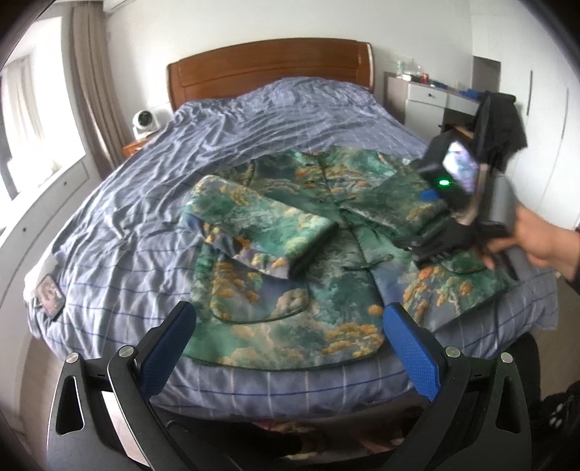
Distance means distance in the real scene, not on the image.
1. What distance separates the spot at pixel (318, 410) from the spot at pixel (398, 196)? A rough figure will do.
roughly 417 millimetres
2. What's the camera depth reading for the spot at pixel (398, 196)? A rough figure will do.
roughly 427 millimetres
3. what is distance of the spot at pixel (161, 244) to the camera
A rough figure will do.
roughly 437 millimetres
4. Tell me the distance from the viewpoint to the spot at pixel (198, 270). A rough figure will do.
roughly 347 millimetres
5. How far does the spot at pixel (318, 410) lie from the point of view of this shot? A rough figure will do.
roughly 247 millimetres
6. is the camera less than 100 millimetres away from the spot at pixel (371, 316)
no
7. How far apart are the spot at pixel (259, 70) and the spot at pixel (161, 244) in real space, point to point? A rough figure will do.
roughly 1884 millimetres
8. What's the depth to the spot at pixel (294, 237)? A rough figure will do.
roughly 351 millimetres
